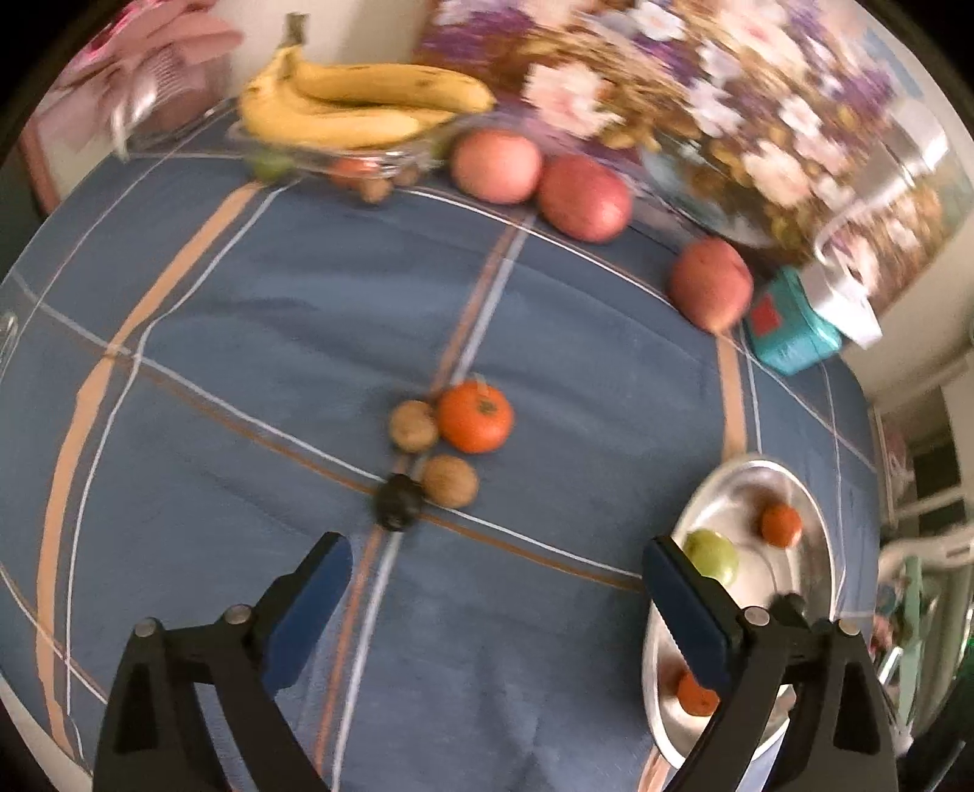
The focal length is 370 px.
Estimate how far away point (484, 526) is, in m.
0.18
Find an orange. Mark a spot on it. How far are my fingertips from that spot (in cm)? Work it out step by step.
Where the fingertips would meet: pixel (491, 524), depth ≈ 13.1 cm
Orange: pixel (475, 416), depth ≈ 17.5 cm
Ahead = object depth - fingertip depth = 17.5 - 13.1 = 4.4 cm
Right of the fingertips ≈ -0.8 cm
Down from the fingertips ≈ -4.0 cm
Distance = sqrt(ahead^2 + right^2 + down^2) = sqrt(4.4^2 + (-0.8)^2 + (-4.0)^2) = 6.0 cm
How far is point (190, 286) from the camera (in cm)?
18.1
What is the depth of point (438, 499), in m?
0.17
